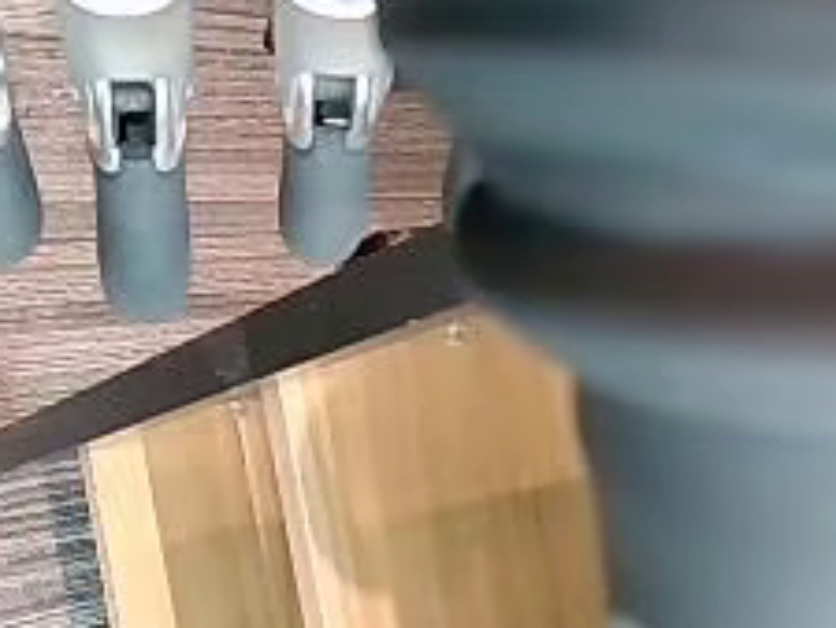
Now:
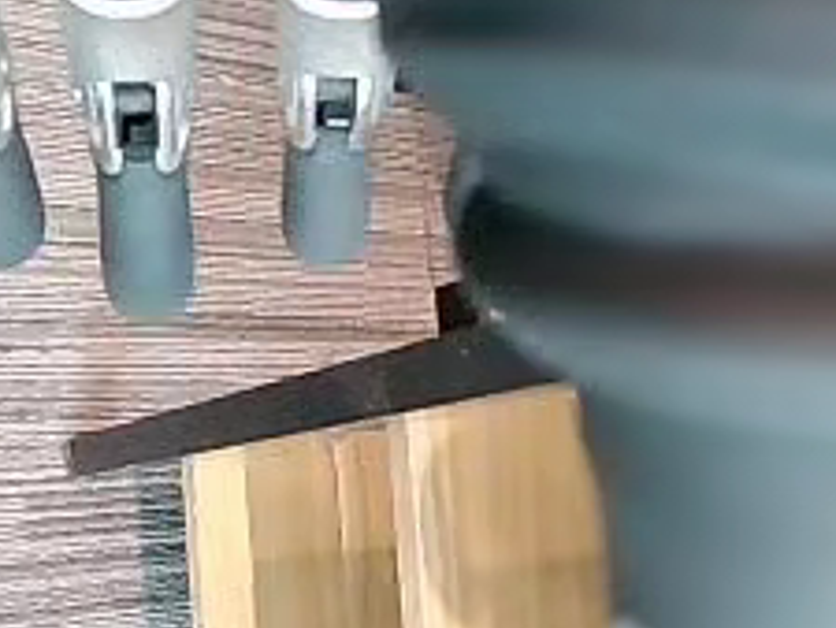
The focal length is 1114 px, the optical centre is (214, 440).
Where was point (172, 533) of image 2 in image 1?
[85, 528]
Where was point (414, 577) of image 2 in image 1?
[303, 542]
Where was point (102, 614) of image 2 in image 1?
[22, 619]
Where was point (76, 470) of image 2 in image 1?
out of view
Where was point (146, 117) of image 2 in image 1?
on the gripper
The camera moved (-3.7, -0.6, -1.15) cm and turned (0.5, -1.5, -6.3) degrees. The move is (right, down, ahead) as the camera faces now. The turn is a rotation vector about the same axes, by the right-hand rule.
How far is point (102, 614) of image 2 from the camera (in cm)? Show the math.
In image 1: (22, 619)
Lens distortion: small
Corrected for the turn = (22, 619) rotated by (-0.5, 1.5, 6.3) degrees = (33, 608)
Disparity in x = 33 - 102 = -69 px
Pixels from centre = 33 - 214 = -181 px
Depth = (focal length * move right - pixels from centre * move ahead) / disparity = (1114 * (-3.7) - (-181) * (-1.15)) / (-69) = (-4121.8 - 208.15) / (-69) = -4329.95 / (-69) = 62.8 cm
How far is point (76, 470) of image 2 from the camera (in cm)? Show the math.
In image 1: out of view, so can't triangulate
Estimated depth ~ 62.1 cm
